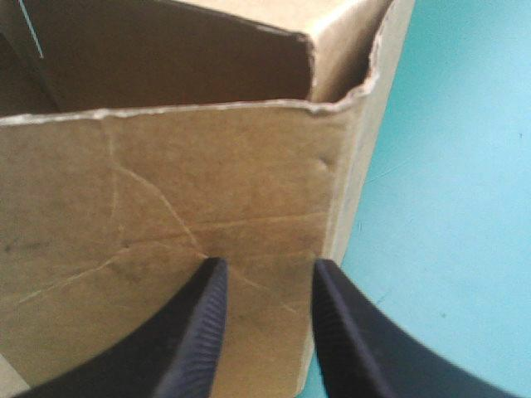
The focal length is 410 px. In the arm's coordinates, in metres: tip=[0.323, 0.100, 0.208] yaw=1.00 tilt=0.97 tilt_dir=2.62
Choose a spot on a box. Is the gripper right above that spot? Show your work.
Box: pixel (209, 126)
Where the gripper would land: (270, 299)
Error right in the image ≈ -0.011 m
Error up in the image ≈ 0.018 m
Image right, in the arm's axes = (cos(yaw), sin(yaw)) = (cos(1.00), sin(1.00)) = (0.540, 0.841)
Image up, in the arm's axes = (-sin(yaw), cos(yaw)) = (-0.841, 0.540)
Move = error right × image right + error up × image up = -0.011 × (0.540, 0.841) + 0.018 × (-0.841, 0.540) = (-0.021, 0.000) m
Goal = tip + move = (0.323, 0.100) + (-0.021, 0.000) = (0.302, 0.100) m
Distance to move = √((-0.021)² + 0.000²) = 0.021 m
Lined up (within 0.02 m)? 0.021 ≥ 0.02, so no
